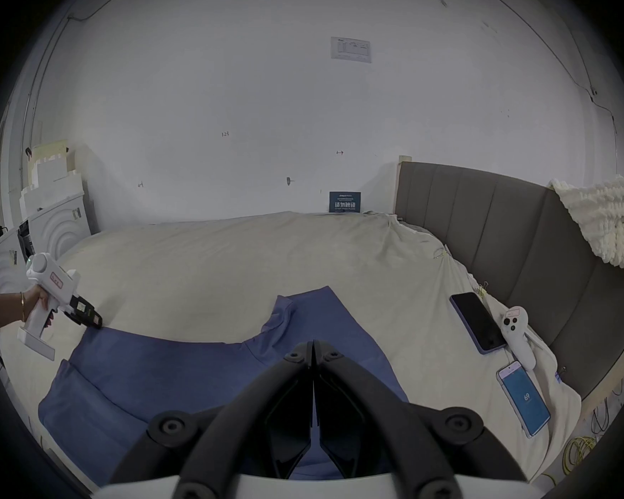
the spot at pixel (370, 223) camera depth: 86.7 cm
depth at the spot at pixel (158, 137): 86.0 cm
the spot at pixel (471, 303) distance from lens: 35.5 cm
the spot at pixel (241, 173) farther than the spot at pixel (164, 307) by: 63.4 cm
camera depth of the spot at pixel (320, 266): 53.8 cm
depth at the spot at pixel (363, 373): 6.9 cm
